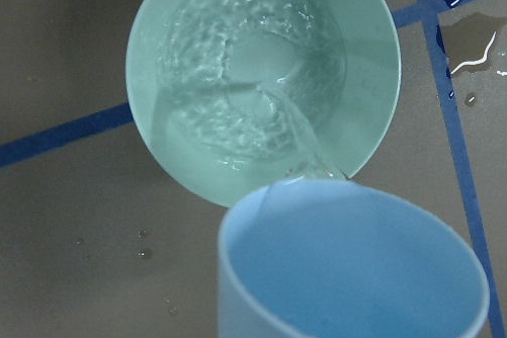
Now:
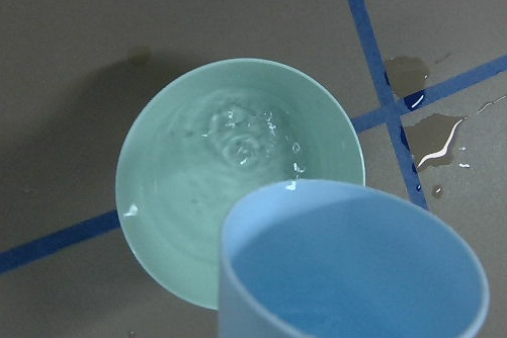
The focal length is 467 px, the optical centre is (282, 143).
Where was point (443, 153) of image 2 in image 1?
[481, 58]
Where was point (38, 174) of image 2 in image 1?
[41, 60]
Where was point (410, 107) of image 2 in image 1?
[449, 4]
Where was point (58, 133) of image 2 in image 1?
[60, 15]
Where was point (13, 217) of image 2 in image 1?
[16, 106]
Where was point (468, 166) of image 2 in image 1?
[506, 74]
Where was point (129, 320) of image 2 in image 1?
[142, 219]
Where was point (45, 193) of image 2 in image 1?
[48, 82]
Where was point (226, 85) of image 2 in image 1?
out of view
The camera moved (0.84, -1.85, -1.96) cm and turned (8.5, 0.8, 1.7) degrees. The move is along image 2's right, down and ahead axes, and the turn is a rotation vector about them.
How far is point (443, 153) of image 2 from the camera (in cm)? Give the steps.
Same point in image 1: (481, 58)
Lens distortion: small
Without the rotation = (481, 58) rotated by (-8.5, -0.8, -1.7) degrees = (469, 123)
Disparity in y = 123 - 153 = -30 px
Pixels from centre = 123 - 143 = -20 px
Depth = (focal length * move down - pixels from centre * move ahead) / disparity = (467 * (-1.85) - (-20) * (-1.96)) / (-30) = (-863.95 - 39.2) / (-30) = -903.15 / (-30) = 30.1 cm
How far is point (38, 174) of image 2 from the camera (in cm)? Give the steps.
Same point in image 1: (41, 60)
Lens distortion: small
Without the rotation = (41, 60) rotated by (-8.5, -0.8, -1.7) degrees = (35, 137)
Disparity in y = 137 - 174 = -37 px
Pixels from centre = 137 - 143 = -6 px
Depth = (focal length * move down - pixels from centre * move ahead) / disparity = (467 * (-1.85) - (-6) * (-1.96)) / (-37) = (-863.95 - 11.76) / (-37) = -875.71 / (-37) = 23.7 cm
